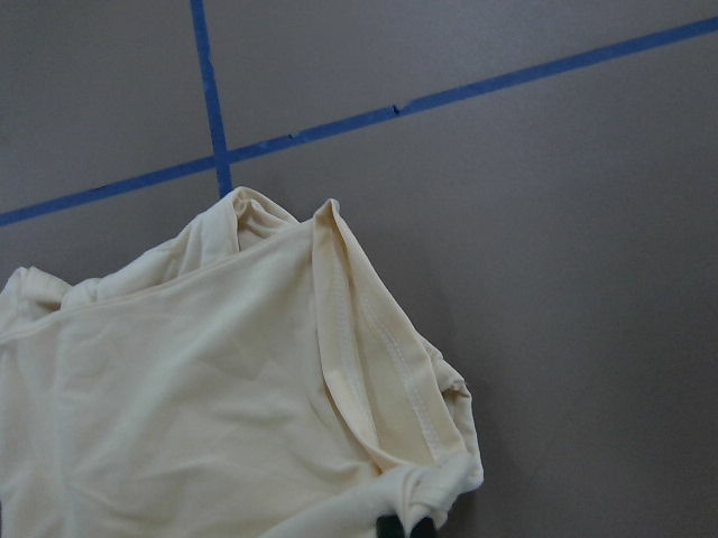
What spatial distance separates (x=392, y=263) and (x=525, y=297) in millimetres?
84

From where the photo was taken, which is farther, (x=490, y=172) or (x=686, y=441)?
(x=490, y=172)

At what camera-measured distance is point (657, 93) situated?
331 mm

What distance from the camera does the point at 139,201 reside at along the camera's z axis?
372 millimetres

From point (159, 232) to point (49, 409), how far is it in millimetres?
133

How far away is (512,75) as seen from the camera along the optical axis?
1.151 ft

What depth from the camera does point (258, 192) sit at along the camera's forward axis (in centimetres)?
35.9

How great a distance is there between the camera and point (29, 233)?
0.38 meters

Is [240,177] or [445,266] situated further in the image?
[240,177]

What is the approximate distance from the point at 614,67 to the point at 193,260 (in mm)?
303

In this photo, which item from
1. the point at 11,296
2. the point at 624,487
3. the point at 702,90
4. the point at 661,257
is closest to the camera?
the point at 624,487

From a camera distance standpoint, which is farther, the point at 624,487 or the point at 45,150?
the point at 45,150

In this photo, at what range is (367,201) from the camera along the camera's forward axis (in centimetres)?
34.4

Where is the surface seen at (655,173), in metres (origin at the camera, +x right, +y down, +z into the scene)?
(0.182, -0.058, 0.319)

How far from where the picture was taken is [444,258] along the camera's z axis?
32.6cm

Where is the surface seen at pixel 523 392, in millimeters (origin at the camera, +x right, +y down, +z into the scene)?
(94, 72, 298)

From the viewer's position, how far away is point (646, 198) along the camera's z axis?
315 millimetres

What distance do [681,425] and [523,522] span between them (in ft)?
0.33

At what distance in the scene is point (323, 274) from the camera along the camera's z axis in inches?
12.17

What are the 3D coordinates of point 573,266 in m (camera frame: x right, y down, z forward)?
(0.128, -0.001, 0.312)

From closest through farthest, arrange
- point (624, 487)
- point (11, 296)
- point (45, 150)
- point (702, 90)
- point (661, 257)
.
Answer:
point (624, 487) → point (661, 257) → point (702, 90) → point (11, 296) → point (45, 150)

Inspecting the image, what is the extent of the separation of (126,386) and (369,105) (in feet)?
0.80

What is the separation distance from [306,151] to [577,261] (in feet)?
0.63
